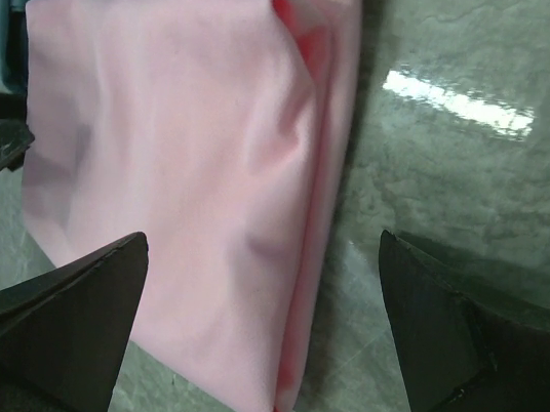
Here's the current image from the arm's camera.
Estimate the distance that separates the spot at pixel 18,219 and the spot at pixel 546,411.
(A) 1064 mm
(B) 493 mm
B
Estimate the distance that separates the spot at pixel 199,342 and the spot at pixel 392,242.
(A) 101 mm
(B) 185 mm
A
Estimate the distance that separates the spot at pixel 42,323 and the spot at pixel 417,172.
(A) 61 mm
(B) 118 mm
B
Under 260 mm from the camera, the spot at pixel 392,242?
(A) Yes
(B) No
A
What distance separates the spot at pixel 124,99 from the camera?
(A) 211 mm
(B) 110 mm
A
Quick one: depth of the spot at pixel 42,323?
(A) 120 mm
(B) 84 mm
B
